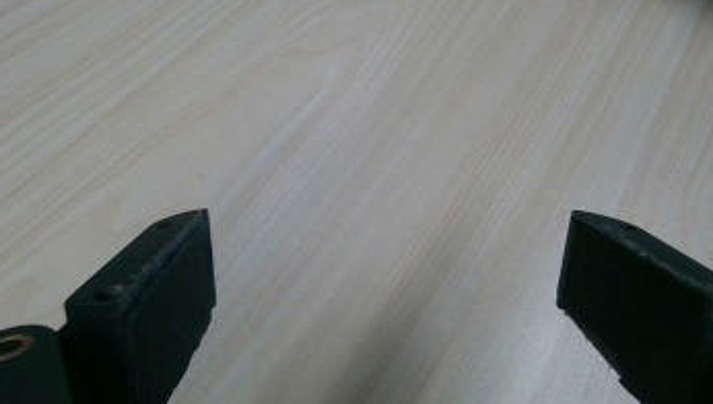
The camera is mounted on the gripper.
**Question:** distance from camera to the spot at pixel (x=312, y=73)?
**Answer:** 0.192 metres

**Question:** Could you estimate how far the spot at pixel (x=510, y=396) is from the camera?
**Answer:** 0.138 metres

**Question:** How far does the camera sit from the spot at pixel (x=213, y=384)?
**Answer:** 0.134 metres

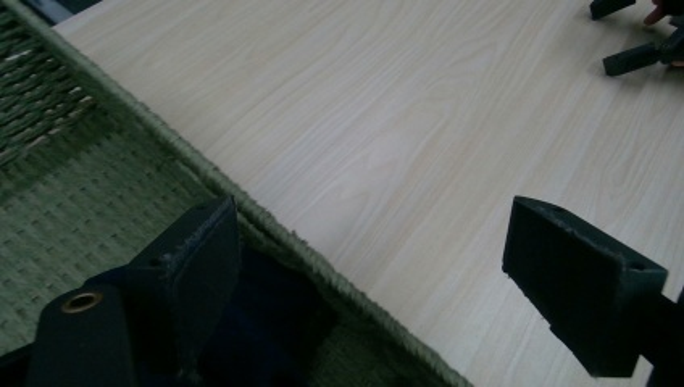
**Question:** distance from camera to the spot at pixel (x=626, y=300)?
**Answer:** 0.064 metres

**Question:** Could you estimate how far the spot at pixel (x=287, y=200) is from the camera?
**Answer:** 0.283 metres

**Question:** How far does the camera sit from the spot at pixel (x=447, y=110)?
**Answer:** 0.335 metres

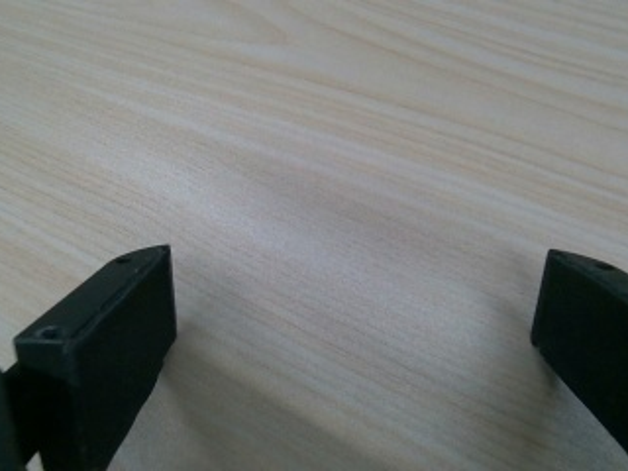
**Question:** distance from camera to the spot at pixel (x=297, y=32)?
**Answer:** 0.153 metres

**Question:** Could you estimate how far the spot at pixel (x=248, y=291) is from the camera?
**Answer:** 0.107 metres

**Question:** How far does the camera sit from the spot at pixel (x=248, y=95)?
**Answer:** 0.138 metres

